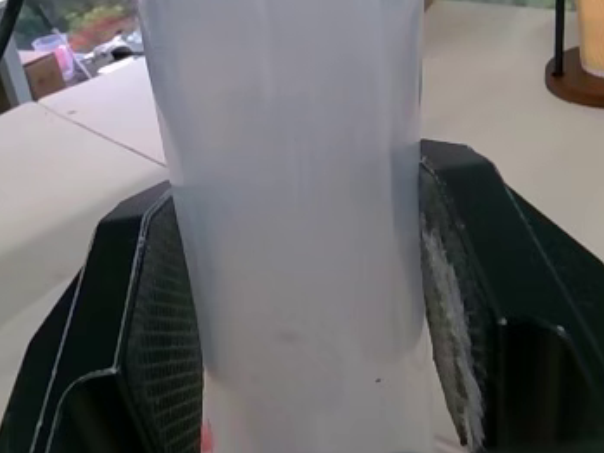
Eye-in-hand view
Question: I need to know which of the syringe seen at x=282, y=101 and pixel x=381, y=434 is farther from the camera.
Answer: I think pixel x=381, y=434.

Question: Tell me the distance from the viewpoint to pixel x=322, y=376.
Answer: 9.4 cm or so.

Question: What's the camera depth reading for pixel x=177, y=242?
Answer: Its depth is about 9.0 cm.

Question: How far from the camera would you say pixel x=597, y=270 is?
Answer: The depth is 7.0 cm.

